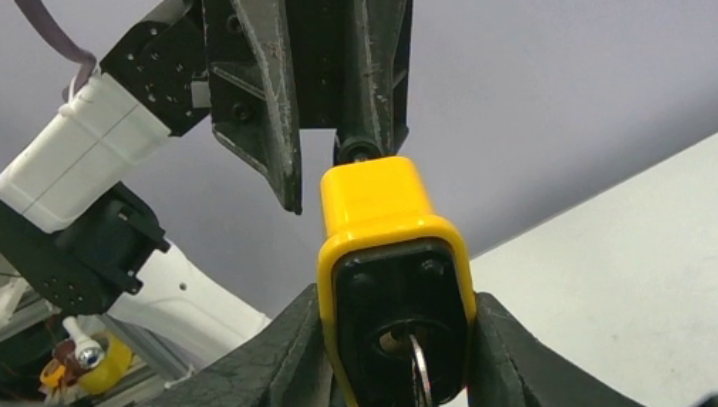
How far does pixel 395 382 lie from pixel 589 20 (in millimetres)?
727

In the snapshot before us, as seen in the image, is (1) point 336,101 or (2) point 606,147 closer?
(1) point 336,101

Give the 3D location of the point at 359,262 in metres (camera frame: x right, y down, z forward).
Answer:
(0.000, 0.011, 0.110)

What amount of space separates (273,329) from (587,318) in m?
0.63

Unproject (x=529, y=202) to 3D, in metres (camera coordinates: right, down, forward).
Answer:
(0.244, -0.001, 0.861)

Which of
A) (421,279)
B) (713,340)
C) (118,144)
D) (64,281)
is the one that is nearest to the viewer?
(421,279)

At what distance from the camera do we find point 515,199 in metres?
0.85

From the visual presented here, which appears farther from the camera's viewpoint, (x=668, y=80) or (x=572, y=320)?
(x=668, y=80)

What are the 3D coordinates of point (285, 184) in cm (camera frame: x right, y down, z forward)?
(-1.9, -0.5, 16.6)

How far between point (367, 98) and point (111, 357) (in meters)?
0.96

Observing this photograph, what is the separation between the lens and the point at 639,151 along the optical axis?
0.85 m

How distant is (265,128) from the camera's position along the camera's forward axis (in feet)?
0.66

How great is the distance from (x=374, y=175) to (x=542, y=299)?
0.64 meters

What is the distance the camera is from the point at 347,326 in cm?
11.5

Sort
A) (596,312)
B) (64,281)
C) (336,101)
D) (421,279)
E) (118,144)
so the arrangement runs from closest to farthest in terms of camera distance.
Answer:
(421,279)
(336,101)
(118,144)
(64,281)
(596,312)

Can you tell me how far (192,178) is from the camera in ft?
2.53

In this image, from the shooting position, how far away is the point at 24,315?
4.312 feet

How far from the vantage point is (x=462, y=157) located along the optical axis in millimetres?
811

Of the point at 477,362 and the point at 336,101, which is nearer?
the point at 477,362

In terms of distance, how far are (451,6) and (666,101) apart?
340 mm

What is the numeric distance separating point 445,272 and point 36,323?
4.713ft

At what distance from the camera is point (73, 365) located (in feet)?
3.26

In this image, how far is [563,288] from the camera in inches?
28.40
